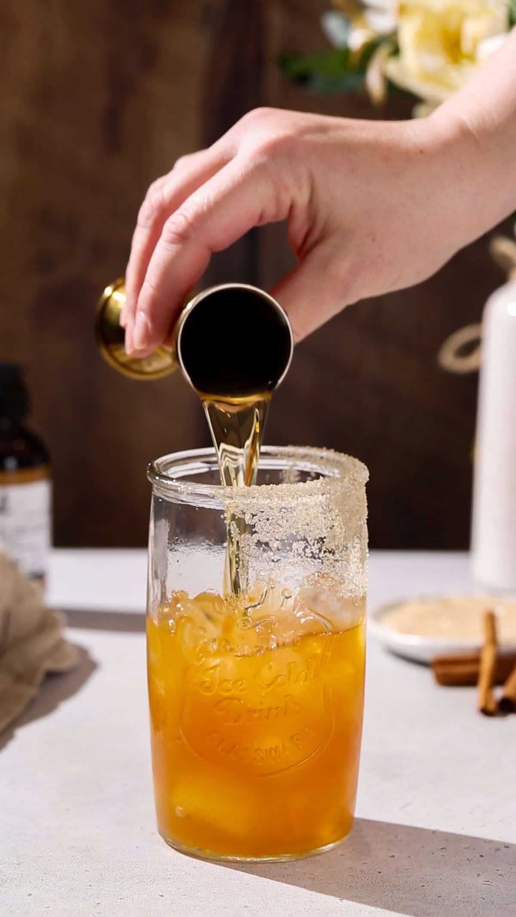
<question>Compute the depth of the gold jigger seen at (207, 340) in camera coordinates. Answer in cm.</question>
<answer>About 59.9 cm.</answer>
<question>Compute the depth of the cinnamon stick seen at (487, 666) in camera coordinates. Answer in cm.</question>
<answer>About 72.7 cm.</answer>
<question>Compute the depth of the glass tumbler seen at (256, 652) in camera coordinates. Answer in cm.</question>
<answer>About 55.7 cm.</answer>
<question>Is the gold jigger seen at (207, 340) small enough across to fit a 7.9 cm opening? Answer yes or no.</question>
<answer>Yes.</answer>
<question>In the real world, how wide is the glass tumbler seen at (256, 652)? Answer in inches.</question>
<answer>About 2.8 in.</answer>
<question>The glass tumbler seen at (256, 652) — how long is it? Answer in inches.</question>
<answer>About 5.3 in.</answer>
